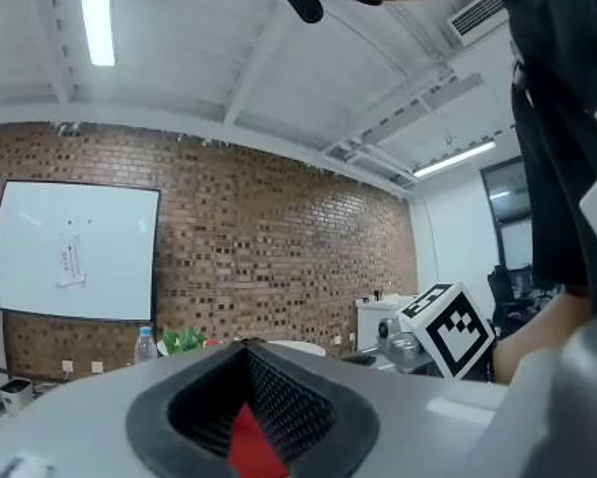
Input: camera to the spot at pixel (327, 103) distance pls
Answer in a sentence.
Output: From the viewpoint of this photo, the spot at pixel (327, 103) is 2156 mm away.
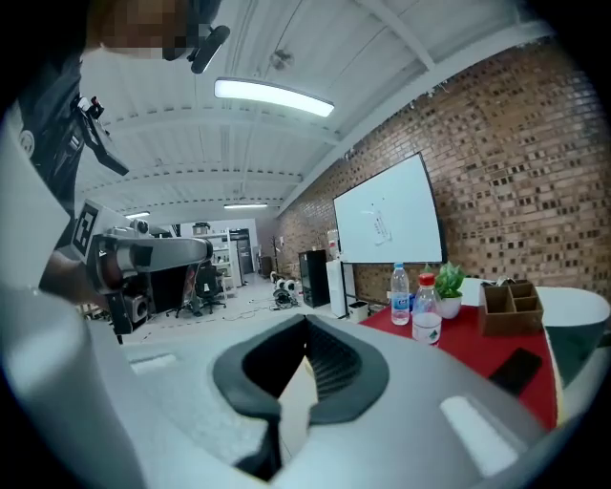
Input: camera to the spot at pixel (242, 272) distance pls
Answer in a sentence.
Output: From the viewpoint of this photo, the spot at pixel (242, 272) is 5409 mm away.
